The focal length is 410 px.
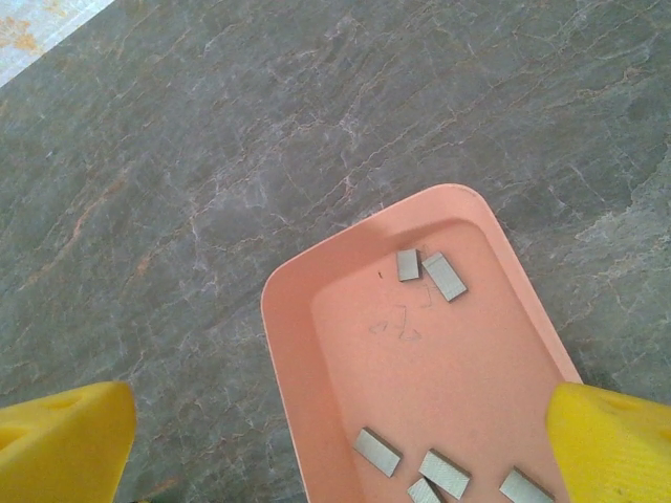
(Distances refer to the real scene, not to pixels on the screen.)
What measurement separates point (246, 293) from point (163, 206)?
12.6 centimetres

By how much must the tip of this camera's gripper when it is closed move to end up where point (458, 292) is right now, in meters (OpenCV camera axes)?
(0.063, -0.011, 0.125)

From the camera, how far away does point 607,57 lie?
0.22 metres

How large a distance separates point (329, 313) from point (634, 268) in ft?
0.53

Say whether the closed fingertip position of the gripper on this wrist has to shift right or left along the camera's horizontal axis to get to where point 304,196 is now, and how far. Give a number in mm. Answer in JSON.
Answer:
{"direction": "left", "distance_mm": 25}

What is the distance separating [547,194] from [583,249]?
34 millimetres

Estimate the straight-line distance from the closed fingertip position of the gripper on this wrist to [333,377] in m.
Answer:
0.16

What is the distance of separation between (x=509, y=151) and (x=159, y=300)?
276 millimetres

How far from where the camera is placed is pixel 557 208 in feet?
0.70

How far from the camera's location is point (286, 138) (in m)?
0.31

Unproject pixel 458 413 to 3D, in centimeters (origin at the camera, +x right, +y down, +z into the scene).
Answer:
(6.1, 8.5, 20.9)

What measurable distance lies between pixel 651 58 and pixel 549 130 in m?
0.06

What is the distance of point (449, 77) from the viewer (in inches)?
10.20

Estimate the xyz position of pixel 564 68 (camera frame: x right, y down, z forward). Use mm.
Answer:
(126, -101, 228)

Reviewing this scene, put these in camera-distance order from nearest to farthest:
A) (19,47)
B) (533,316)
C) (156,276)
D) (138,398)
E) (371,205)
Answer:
1. (533,316)
2. (371,205)
3. (138,398)
4. (156,276)
5. (19,47)

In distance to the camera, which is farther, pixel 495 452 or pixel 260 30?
pixel 260 30

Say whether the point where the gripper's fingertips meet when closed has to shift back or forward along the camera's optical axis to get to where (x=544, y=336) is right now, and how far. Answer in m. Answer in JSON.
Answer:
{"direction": "forward", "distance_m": 0.091}

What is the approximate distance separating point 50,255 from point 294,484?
0.34 m

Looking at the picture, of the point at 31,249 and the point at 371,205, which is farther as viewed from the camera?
the point at 31,249

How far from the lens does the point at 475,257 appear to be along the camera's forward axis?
0.731 ft

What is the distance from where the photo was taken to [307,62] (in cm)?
31.6

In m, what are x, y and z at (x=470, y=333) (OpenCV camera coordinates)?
(0.069, 0.045, 0.216)

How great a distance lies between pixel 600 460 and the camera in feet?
0.25

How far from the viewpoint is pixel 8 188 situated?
1.588 feet

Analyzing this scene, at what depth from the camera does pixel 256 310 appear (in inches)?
11.16

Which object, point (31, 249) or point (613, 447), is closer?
point (613, 447)

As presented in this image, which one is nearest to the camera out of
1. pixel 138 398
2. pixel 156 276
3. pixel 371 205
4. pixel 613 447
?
pixel 613 447
